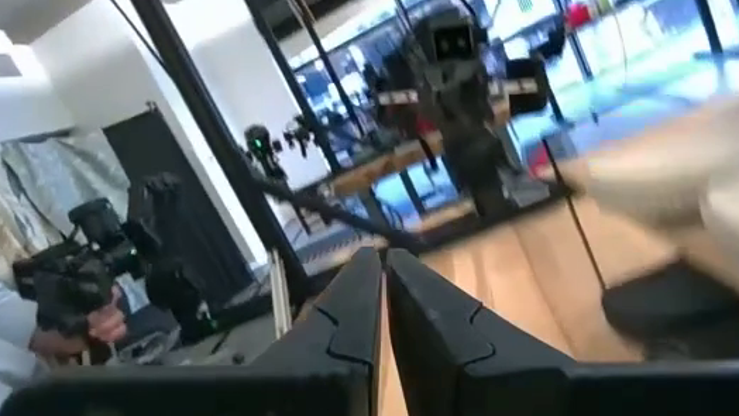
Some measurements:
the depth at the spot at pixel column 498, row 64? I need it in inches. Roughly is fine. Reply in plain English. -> The range from the camera to the spot at pixel column 498, row 64 is 20 in.
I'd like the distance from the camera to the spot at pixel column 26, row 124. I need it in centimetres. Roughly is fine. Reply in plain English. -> From where the picture was taken, the spot at pixel column 26, row 124 is about 304 cm away.
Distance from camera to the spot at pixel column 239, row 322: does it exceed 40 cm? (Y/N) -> Y
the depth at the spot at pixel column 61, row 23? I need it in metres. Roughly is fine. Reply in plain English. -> The spot at pixel column 61, row 23 is at a depth of 3.30 m.
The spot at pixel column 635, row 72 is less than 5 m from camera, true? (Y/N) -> Y
